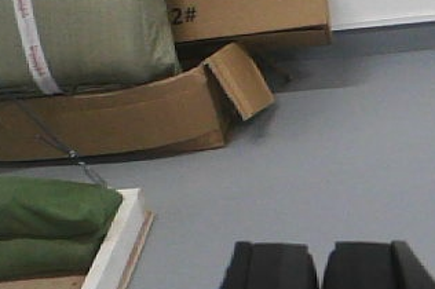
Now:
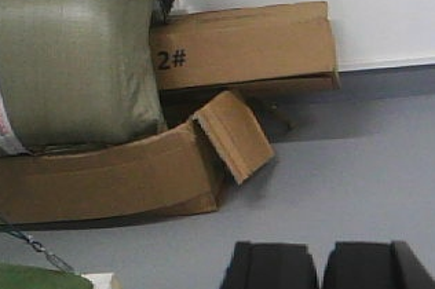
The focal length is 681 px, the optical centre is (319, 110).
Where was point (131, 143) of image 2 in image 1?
[151, 84]
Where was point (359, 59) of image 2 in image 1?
[350, 19]
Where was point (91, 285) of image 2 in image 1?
[122, 197]
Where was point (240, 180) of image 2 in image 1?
[245, 118]
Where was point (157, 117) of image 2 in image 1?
[174, 61]
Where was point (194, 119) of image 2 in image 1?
[205, 64]
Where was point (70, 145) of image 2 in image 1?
[99, 85]
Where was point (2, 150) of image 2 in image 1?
[39, 90]
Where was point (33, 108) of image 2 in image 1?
[67, 52]
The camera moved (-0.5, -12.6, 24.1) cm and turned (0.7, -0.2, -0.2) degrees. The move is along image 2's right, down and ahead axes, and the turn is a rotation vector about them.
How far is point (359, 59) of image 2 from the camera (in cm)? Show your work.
In image 1: (350, 19)
Lens distortion: small
With the camera's turn undone = (350, 19) rotated by (-0.7, 0.2, 0.2) degrees = (353, 28)
Parallax in y = 28 - 59 = -31 px
Pixels from centre = 28 - 110 = -82 px
Depth = (focal length × move down - pixels from centre × move ahead) / parallax = (681 × (-12.6) - (-82) × 24.1) / (-31) = (-8580.6 - (-1976.2)) / (-31) = -6604.4 / (-31) = 213.0 cm
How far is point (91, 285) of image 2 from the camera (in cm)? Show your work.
In image 1: (122, 197)
Lens distortion: small
With the camera's turn undone = (122, 197) rotated by (-0.7, 0.2, 0.2) degrees = (124, 205)
Parallax in y = 205 - 285 = -80 px
Pixels from centre = 205 - 110 = 95 px
Depth = (focal length × move down - pixels from centre × move ahead) / parallax = (681 × (-12.6) - 95 × 24.1) / (-80) = (-8580.6 - 2289.5) / (-80) = -10870.1 / (-80) = 135.9 cm
